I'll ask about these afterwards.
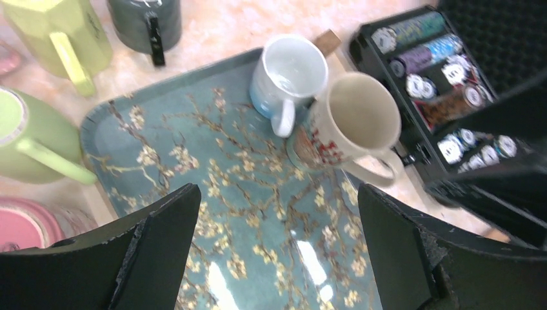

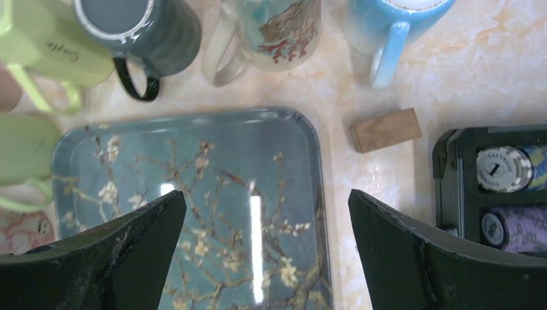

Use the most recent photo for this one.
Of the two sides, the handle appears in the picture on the right.
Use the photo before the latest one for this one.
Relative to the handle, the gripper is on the right.
